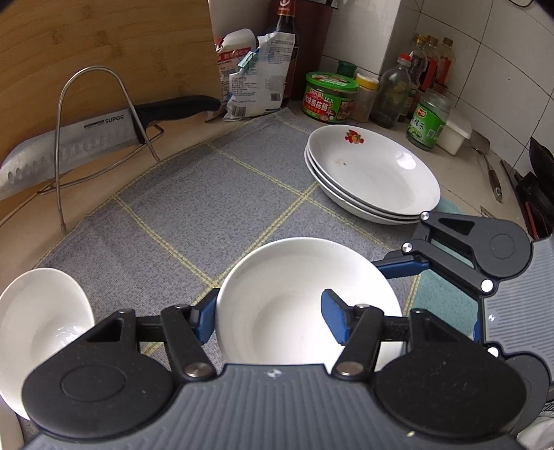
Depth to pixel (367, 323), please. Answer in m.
approx. 0.087 m

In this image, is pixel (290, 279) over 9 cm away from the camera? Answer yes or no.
yes

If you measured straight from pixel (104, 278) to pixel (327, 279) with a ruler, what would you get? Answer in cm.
approx. 18.7 cm

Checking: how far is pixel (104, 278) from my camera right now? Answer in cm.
approx. 19.0 cm

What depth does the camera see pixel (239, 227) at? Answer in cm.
approx. 25.2 cm

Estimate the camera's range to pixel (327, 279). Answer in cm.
approx. 16.6 cm

